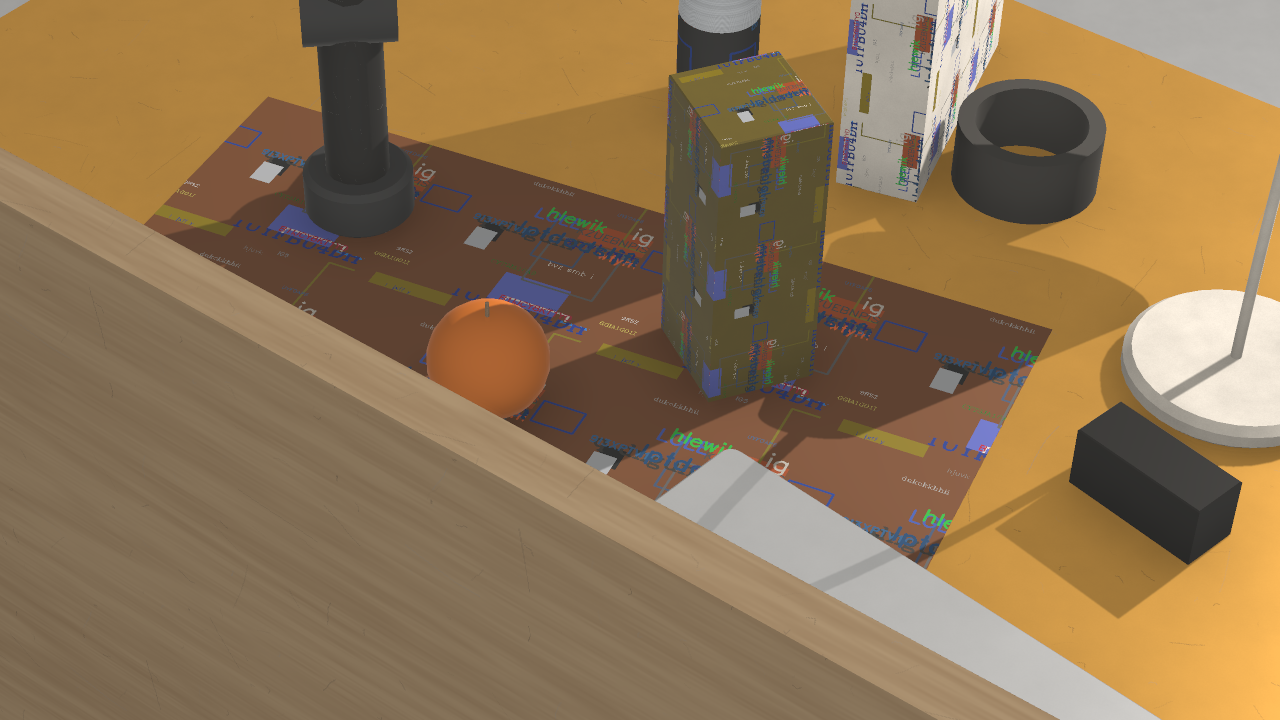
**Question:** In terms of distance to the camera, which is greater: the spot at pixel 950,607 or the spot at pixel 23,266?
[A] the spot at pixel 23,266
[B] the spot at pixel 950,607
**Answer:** [B]

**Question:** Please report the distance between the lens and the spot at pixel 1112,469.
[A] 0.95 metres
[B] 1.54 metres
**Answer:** [B]

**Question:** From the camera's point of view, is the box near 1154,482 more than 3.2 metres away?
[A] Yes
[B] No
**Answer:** [B]

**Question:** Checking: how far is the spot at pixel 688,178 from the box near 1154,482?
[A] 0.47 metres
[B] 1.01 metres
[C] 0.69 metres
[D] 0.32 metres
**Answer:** [D]

